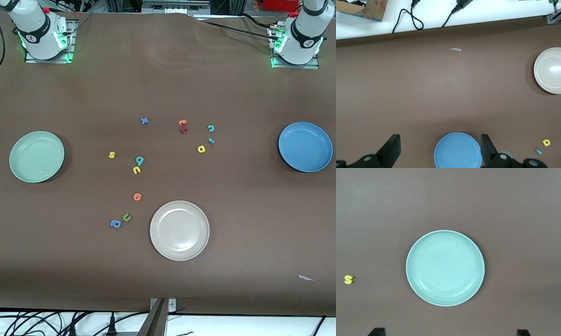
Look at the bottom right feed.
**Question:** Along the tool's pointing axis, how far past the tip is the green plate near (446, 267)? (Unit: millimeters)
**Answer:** 415 mm

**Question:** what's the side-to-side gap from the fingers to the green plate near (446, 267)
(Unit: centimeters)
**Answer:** Left by 4.2 cm

